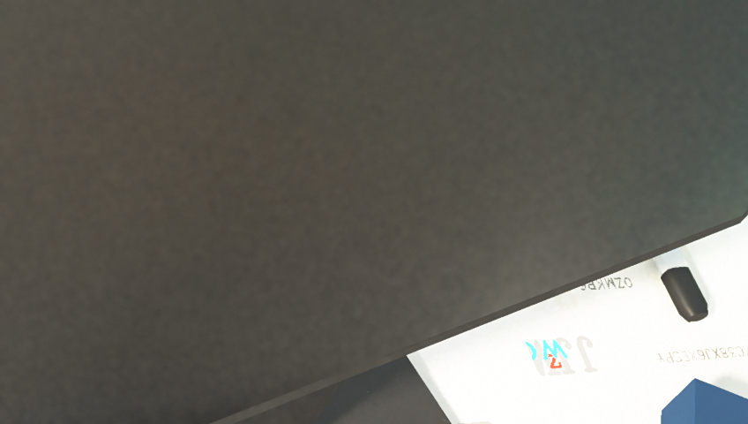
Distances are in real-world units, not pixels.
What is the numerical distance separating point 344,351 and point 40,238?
0.225 m

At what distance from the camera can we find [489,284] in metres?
0.620

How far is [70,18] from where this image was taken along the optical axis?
31.0 centimetres

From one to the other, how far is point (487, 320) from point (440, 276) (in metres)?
0.093

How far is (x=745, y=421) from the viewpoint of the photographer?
2.539 ft

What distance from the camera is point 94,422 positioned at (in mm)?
501

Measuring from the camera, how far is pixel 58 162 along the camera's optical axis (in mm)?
354

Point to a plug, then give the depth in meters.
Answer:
(682, 285), 0.852 meters

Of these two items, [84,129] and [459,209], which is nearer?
[84,129]

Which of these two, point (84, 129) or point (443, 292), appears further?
point (443, 292)

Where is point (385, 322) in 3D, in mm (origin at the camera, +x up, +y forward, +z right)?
(-44, 585, 5)

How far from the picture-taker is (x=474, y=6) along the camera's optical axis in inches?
16.05

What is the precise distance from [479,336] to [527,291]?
0.434 feet

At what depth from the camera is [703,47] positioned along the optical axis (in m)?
0.532

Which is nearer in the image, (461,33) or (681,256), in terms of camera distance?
(461,33)

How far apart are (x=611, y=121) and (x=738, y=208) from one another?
9.03 inches

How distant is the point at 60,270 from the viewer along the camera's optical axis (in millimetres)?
399

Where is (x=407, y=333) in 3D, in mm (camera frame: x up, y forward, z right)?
(-50, 612, 14)
